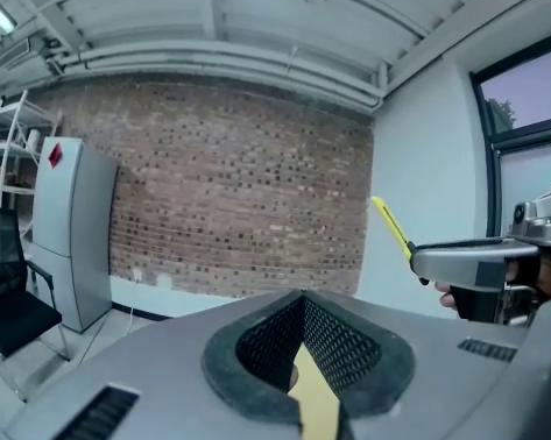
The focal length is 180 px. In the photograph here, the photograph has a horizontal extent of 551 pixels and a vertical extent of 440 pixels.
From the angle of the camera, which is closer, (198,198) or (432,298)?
(432,298)

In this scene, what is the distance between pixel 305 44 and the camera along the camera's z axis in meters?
1.201

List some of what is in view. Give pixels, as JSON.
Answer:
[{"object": "knife", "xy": [394, 226]}]

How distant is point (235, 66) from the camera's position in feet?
4.178

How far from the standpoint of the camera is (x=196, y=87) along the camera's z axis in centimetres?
142.3

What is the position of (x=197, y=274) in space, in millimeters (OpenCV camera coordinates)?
(-711, 493, 1547)

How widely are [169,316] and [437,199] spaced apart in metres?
2.479

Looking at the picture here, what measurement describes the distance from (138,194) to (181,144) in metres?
0.602

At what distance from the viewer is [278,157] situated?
62.38 inches

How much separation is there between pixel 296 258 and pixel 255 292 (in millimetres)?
502

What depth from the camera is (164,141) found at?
4.689 ft

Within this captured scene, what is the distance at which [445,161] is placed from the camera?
0.840m

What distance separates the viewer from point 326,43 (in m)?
1.133

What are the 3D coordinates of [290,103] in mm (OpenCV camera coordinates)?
(126, -1184, 1560)

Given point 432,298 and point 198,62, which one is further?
point 198,62

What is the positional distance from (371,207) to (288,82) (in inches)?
60.26

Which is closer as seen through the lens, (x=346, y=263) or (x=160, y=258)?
(x=160, y=258)

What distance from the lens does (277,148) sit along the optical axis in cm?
157.6
